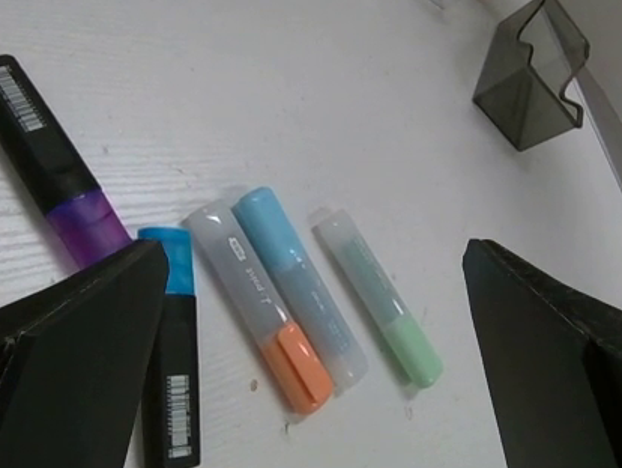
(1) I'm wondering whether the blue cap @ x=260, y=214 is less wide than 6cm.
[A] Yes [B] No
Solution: A
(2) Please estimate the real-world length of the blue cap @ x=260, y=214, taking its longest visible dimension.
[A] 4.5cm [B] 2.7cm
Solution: A
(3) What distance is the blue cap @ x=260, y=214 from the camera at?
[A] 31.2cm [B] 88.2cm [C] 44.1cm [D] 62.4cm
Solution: A
